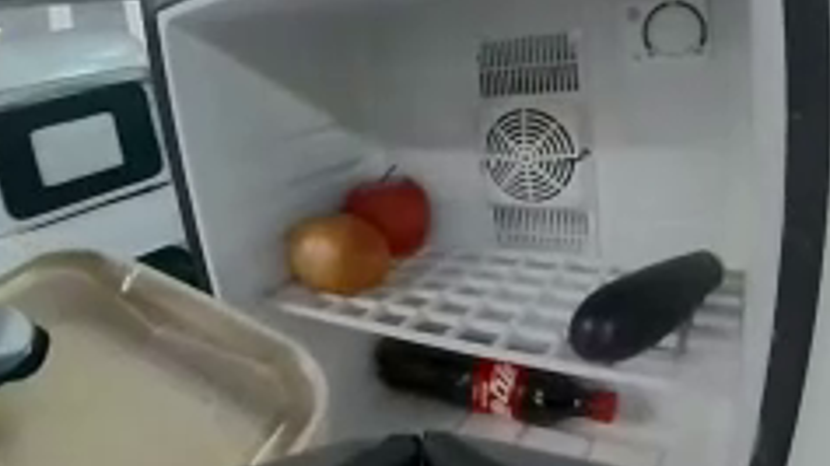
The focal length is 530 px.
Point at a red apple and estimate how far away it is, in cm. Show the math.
Pixel: (393, 211)
Opposite edges: (365, 182), (427, 240)
Size in pixels = √((427 - 365)² + (240 - 182)²) = 85 px
True size ≈ 7.5 cm
Depth = focal length × true size / size in pixels = 530 × 7.5 / 85 = 46.8 cm
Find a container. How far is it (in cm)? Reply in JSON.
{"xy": [127, 380], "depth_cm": 18.1}
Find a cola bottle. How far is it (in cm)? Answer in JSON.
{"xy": [495, 387], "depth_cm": 45.8}
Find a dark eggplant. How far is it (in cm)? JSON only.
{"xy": [649, 306], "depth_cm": 27.4}
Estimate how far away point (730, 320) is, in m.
0.291
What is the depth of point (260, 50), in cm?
41.2
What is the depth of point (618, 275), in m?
0.394
